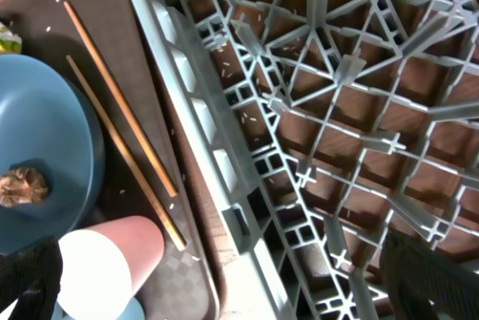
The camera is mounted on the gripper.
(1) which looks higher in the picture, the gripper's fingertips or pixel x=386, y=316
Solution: the gripper's fingertips
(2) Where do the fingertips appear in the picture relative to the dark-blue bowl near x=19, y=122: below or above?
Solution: below
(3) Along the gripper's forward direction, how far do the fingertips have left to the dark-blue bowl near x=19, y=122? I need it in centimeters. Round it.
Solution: 26
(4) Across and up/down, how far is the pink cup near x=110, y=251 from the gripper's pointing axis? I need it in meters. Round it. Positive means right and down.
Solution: [-0.09, 0.10]
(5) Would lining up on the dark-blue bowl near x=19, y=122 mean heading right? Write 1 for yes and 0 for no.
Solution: 0
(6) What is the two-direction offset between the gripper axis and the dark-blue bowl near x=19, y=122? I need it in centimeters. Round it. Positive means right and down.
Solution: [-24, 5]
